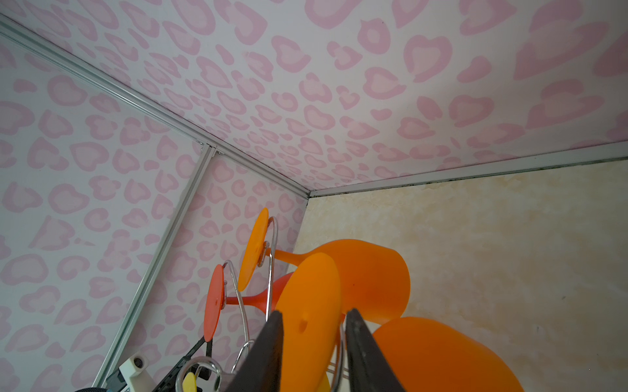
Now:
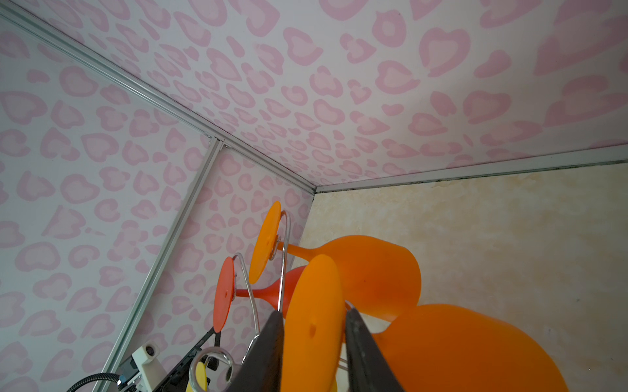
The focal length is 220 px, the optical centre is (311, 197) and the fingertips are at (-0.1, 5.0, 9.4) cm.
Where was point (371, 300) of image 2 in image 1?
[361, 304]
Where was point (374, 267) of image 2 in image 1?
[361, 270]
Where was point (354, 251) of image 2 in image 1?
[344, 255]
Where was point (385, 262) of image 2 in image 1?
[374, 266]
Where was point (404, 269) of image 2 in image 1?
[394, 272]
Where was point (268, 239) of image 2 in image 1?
[256, 246]
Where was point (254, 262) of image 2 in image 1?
[243, 269]
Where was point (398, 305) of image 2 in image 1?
[387, 308]
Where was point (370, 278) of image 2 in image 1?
[358, 281]
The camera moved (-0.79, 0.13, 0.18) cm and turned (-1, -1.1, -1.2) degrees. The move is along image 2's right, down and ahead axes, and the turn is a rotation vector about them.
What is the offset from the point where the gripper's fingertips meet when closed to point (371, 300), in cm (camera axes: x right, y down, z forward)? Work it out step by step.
Same point in image 1: (361, 304)
Lens distortion: small
Corrected for the turn = (361, 304) rotated by (1, 1.1, 1.2) degrees = (363, 301)
Disparity in x = 363 − 371 = -8 px, too small to triangulate
Estimated depth ≈ 21.6 cm
Right of the camera ≈ 5.9 cm
Down from the camera ≈ 9.5 cm
From the fingertips = (right, down, depth) − fingertips = (5.9, 9.5, 21.6) − (-0.1, 5.0, 9.4) = (6.0, 4.5, 12.2) cm
If I closed now, would that point be between the fingertips? no
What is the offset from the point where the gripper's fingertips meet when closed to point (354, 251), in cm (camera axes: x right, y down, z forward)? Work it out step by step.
Same point in image 1: (344, 255)
Lens distortion: small
Corrected for the turn = (344, 255) rotated by (1, 1.1, 1.2) degrees = (347, 252)
Disparity in x = 347 − 354 = -7 px, too small to triangulate
Estimated depth ≈ 22.1 cm
Right of the camera ≈ 4.2 cm
Down from the camera ≈ 5.1 cm
From the fingertips = (right, down, depth) − fingertips = (4.2, 5.1, 22.1) − (-0.1, 5.0, 9.4) = (4.3, 0.1, 12.7) cm
If I closed now, would that point be between the fingertips? no
